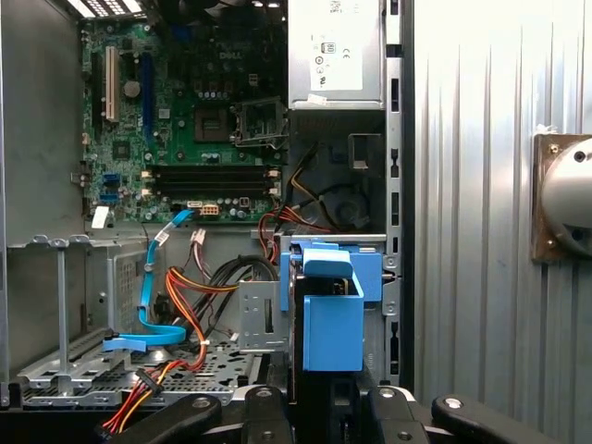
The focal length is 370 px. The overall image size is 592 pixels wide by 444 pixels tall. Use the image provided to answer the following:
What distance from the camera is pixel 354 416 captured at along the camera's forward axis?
118mm

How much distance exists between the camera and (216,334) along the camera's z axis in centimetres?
44.8

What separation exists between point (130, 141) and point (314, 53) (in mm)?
258

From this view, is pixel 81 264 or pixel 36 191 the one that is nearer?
pixel 36 191

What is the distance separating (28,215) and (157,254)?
130mm

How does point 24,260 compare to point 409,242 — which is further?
point 24,260

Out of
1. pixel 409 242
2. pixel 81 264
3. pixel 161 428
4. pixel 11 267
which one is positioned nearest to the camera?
pixel 161 428

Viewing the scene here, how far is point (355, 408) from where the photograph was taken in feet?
0.388

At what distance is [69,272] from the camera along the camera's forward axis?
419 mm

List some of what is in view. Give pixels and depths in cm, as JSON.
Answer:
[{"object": "blue carrier", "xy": [332, 315], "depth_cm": 11.9}]

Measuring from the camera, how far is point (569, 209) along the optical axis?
1.390 feet

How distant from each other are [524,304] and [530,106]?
25.4cm

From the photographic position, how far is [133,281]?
1.190 feet

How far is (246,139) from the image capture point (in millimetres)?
431

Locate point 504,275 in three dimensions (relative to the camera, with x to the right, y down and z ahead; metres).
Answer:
(0.267, 0.062, 0.465)

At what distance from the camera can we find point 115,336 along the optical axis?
11.21 inches

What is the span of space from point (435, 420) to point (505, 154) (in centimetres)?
45.1

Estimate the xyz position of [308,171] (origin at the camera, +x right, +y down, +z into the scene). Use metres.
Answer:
(0.015, -0.068, 0.449)
